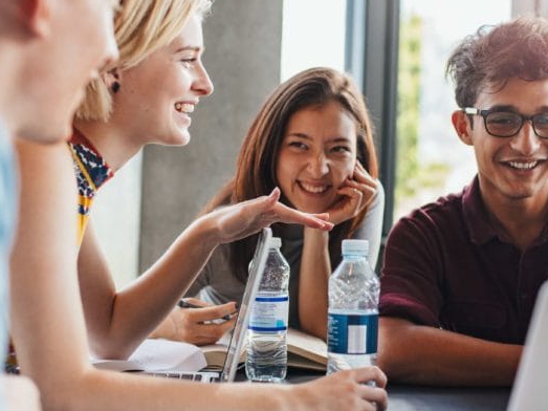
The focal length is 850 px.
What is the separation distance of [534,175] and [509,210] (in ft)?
0.36

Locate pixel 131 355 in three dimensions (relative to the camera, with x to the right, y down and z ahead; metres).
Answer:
(-0.28, 0.29, 1.71)

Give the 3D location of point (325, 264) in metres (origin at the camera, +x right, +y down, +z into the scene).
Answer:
(0.14, 0.16, 2.37)

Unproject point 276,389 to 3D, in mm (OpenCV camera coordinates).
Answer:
(3, 228, 1066)

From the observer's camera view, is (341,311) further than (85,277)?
No

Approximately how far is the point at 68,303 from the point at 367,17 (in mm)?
2798

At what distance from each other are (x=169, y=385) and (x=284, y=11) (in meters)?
2.91

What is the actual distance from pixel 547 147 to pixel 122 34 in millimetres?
920

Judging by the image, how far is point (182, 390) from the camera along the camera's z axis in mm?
1053

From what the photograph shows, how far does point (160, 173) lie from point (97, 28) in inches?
124

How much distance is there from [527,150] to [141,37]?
84 cm

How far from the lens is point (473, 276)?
1.81m

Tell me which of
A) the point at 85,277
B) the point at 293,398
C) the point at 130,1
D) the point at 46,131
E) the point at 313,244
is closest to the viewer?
the point at 46,131

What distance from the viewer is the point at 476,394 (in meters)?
1.43

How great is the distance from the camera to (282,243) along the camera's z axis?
254 cm

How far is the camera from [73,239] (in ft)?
3.64

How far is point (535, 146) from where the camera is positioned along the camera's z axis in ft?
5.81

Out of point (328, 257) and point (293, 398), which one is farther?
point (328, 257)

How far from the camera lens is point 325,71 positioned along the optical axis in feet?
7.96

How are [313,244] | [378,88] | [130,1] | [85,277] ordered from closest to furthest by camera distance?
[130,1]
[85,277]
[313,244]
[378,88]

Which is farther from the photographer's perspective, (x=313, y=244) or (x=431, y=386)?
(x=313, y=244)

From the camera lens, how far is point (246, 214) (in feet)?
5.19

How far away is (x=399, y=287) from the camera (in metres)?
1.75
